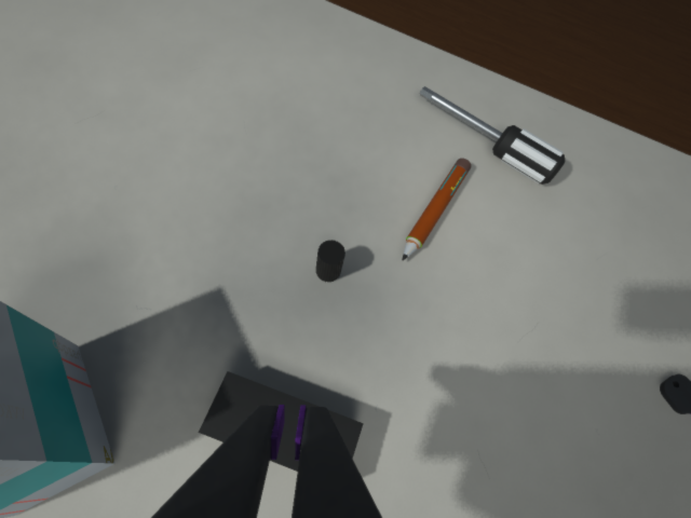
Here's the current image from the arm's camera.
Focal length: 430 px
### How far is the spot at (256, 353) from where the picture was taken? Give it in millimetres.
Roughly 238 mm.

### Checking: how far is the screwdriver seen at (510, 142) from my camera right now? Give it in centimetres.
About 30 cm from the camera.

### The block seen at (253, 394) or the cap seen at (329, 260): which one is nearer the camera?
I'd say the block.

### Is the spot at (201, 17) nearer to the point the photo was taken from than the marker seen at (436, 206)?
no

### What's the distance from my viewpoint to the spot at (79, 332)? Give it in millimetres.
The spot at (79, 332) sits about 232 mm away.

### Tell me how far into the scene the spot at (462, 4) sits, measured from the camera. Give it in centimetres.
About 143 cm from the camera.

